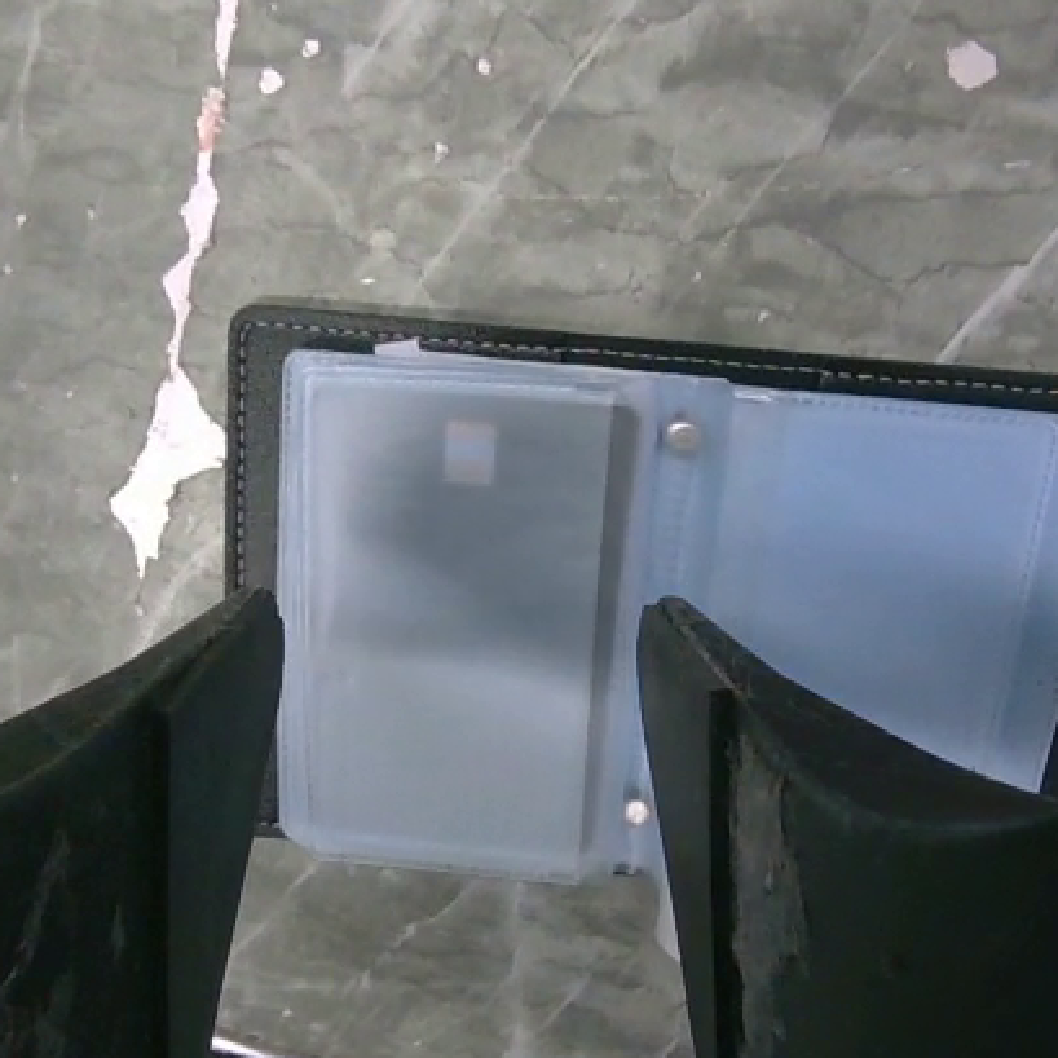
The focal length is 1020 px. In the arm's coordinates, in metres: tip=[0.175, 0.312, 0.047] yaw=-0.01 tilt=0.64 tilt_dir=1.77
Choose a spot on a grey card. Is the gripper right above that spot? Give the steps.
Grey card: at (456, 554)
Spot straight below the gripper: (504, 554)
Error right in the picture ≈ -0.008 m
Error up in the picture ≈ -0.001 m
Picture right, in the arm's axes = (cos(yaw), sin(yaw)) = (cos(-0.01), sin(-0.01)) = (1.000, -0.010)
Picture up, in the arm's axes = (-sin(yaw), cos(yaw)) = (0.010, 1.000)
Move = error right * picture right + error up * picture up = -0.008 * (1.000, -0.010) + (-0.001) * (0.010, 1.000) = (-0.008, -0.001) m
New position = tip + move = (0.175, 0.312) + (-0.008, -0.001) = (0.167, 0.311) m
Distance to move = sqrt((-0.008)^2 + (-0.001)^2) = 0.008 m
Lined up (within 0.02 m)? 0.008 < 0.02, so yes
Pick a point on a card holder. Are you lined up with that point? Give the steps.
Card holder: at (699, 376)
Spot straight below the gripper: (504, 554)
Error right in the picture ≈ 0.032 m
Error up in the picture ≈ 0.030 m
Picture right, in the arm's axes = (cos(yaw), sin(yaw)) = (cos(-0.01), sin(-0.01)) = (1.000, -0.010)
Picture up, in the arm's axes = (-sin(yaw), cos(yaw)) = (0.010, 1.000)
Move = error right * picture right + error up * picture up = 0.032 * (1.000, -0.010) + 0.030 * (0.010, 1.000) = (0.032, 0.030) m
New position = tip + move = (0.175, 0.312) + (0.032, 0.030) = (0.207, 0.342) m
Distance to move = sqrt(0.032^2 + 0.030^2) = 0.044 m
Lined up (within 0.02 m)? 0.044 >= 0.02, so no
